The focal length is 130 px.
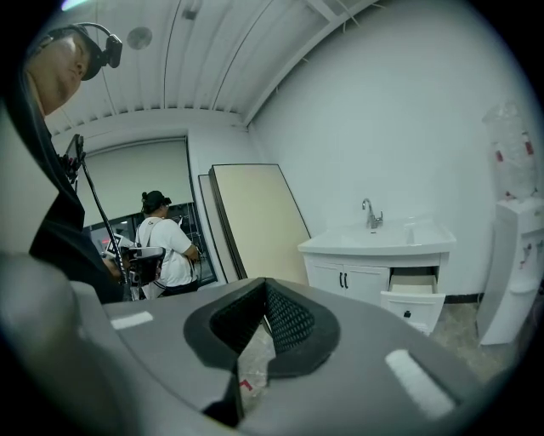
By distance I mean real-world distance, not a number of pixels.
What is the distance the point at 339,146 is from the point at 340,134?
0.117 metres

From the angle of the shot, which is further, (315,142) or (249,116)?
(249,116)

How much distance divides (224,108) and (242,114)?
332 mm

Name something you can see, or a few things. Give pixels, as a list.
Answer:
- drawer [413,300]

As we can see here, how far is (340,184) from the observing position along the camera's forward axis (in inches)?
45.27

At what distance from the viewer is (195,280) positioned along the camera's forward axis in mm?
1013

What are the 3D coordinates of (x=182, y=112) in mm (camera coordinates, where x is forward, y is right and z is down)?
(1389, -1293, -1534)

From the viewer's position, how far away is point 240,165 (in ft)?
4.757

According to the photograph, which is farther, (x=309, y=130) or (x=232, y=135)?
(x=232, y=135)

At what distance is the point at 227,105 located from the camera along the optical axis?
1.635 metres

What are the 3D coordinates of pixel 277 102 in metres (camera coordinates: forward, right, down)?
(1.478, 0.117, -1.605)

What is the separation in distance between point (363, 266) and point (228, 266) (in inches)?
51.76

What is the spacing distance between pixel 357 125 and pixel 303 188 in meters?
0.875

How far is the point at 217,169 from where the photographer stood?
4.224 feet

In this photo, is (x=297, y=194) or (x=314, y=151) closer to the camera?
(x=314, y=151)

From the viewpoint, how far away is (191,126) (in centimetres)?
152.1

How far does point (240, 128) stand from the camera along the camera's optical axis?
6.565 ft

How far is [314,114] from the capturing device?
1154mm
